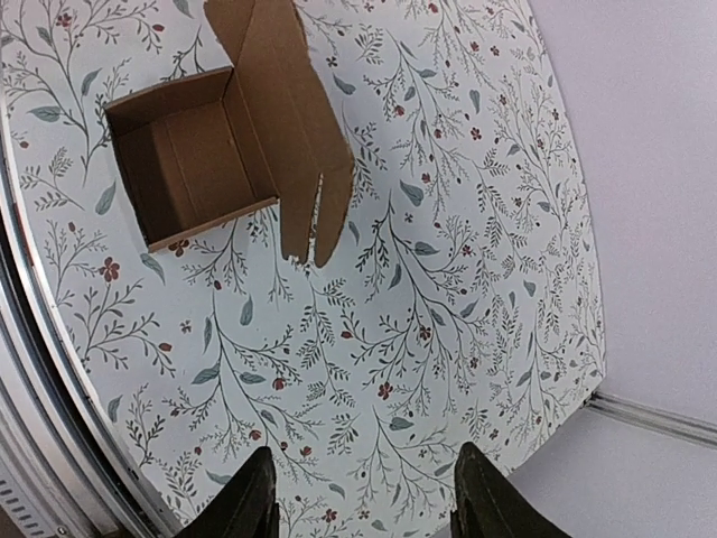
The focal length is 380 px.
### How far is the cardboard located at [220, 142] in front of your fingers, counting only the direction they point?
0.255 meters

### Figure out whether the floral cloth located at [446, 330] lies left or right of the hand.
Right

### What lateral and vertical jog brings the TCP onto the line toward the cardboard?
Left by 0.119 meters and up by 0.057 meters

### Tell me how far into the scene the floral cloth sits, measured from the camera.
0.422 meters

